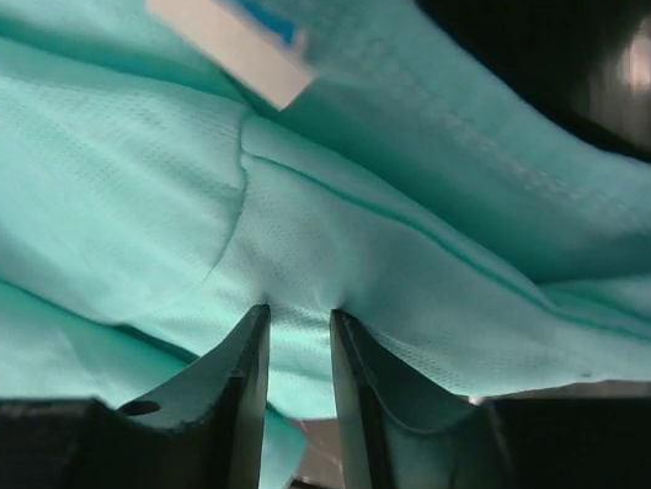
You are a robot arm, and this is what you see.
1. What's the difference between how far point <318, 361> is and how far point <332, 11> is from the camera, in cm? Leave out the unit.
6.5
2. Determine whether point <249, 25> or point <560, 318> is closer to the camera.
point <249, 25>
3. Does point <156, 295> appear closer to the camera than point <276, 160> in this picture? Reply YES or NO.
NO
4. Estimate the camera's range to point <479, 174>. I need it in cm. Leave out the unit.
12.2
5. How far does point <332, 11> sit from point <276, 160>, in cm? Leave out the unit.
3.9
